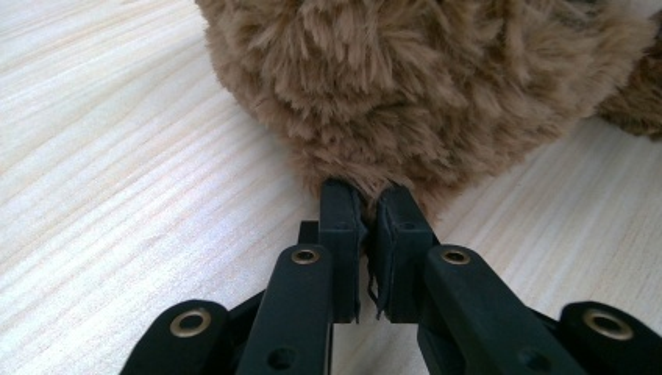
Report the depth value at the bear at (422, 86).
Depth: 0.073 meters.
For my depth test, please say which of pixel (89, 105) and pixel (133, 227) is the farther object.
That would be pixel (89, 105).
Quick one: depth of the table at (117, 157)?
I'd say 0.130 meters.
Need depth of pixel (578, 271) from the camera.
Close to 0.112 meters.
